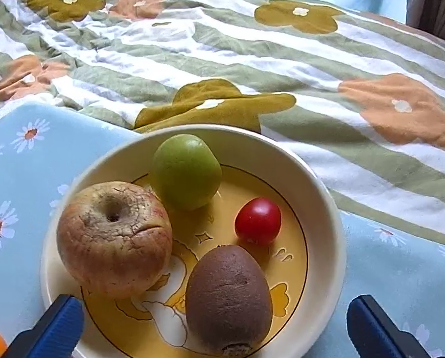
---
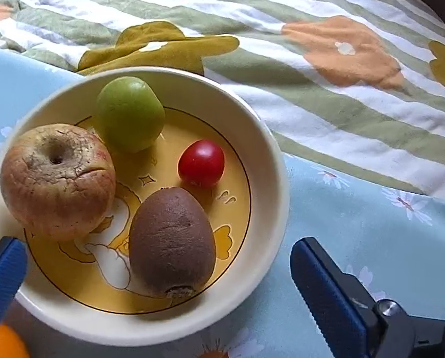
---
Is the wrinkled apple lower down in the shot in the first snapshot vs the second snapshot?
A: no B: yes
B

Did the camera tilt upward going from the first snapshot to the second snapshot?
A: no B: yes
A

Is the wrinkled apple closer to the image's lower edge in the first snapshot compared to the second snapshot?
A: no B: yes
B

